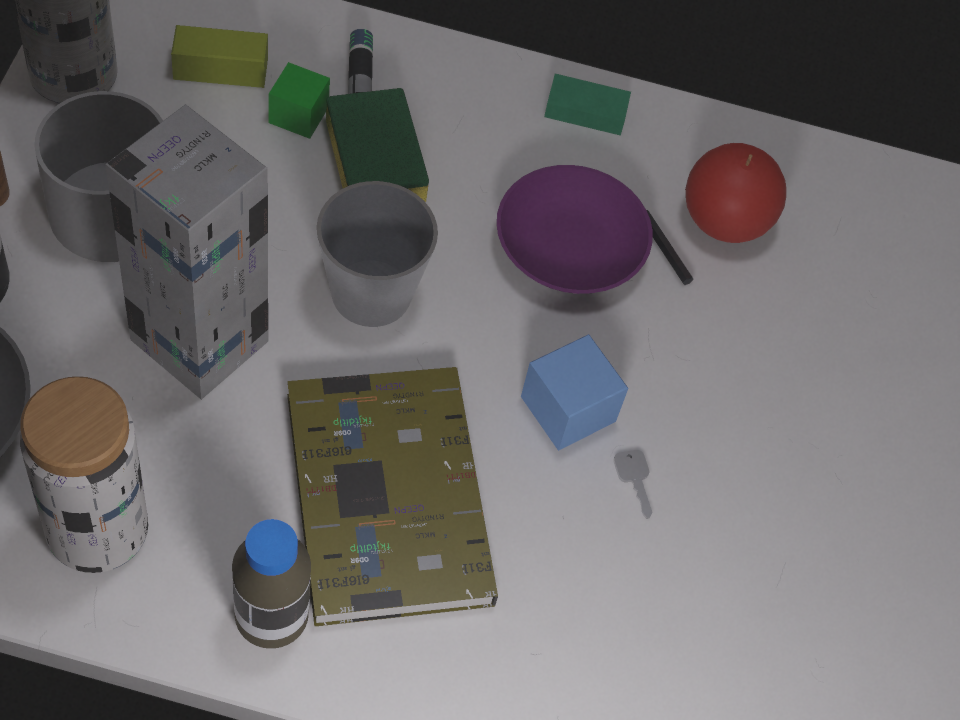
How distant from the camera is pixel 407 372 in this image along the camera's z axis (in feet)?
3.634

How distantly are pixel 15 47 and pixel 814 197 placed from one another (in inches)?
60.89

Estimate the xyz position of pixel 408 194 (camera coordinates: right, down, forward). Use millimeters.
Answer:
(-49, -114, 1113)

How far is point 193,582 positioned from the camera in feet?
3.383

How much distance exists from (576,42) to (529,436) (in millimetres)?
1542

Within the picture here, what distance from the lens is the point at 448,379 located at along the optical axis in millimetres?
1108

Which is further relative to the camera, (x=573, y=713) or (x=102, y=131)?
(x=102, y=131)

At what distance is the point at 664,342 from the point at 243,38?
394 mm

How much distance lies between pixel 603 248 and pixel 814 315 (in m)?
0.163

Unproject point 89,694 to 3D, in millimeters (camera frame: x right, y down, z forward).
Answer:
(-464, 398, 1923)

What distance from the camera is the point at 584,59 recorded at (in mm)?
2531

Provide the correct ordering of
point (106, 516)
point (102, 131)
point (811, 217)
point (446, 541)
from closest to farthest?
point (106, 516) → point (446, 541) → point (102, 131) → point (811, 217)

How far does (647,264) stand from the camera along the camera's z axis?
1.200 m

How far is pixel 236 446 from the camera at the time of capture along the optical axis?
1.085 meters

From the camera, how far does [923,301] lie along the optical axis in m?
1.210

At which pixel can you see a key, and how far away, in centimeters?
[634, 475], 110.3 centimeters

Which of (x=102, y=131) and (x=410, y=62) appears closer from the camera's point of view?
(x=102, y=131)

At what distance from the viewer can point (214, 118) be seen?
4.023ft
